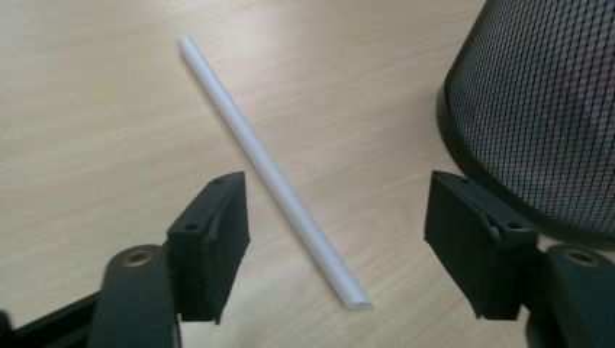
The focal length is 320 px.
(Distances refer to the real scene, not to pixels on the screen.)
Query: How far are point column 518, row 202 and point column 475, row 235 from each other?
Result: 15.2 cm
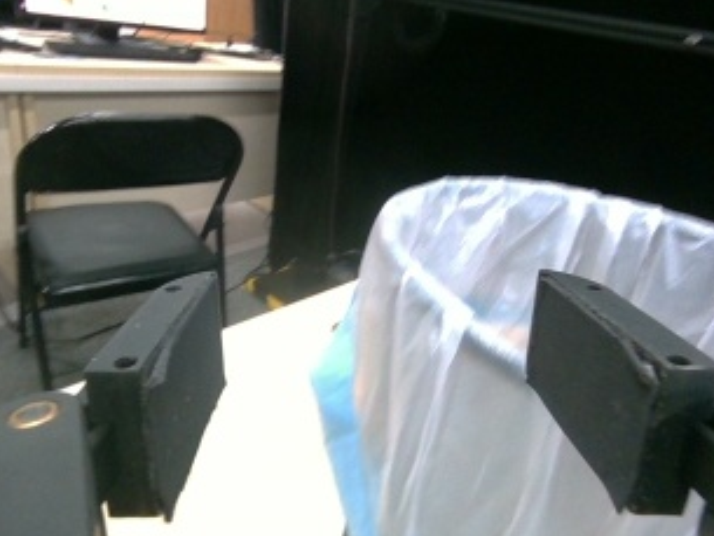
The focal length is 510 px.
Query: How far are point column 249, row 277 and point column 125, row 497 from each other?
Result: 194.2 cm
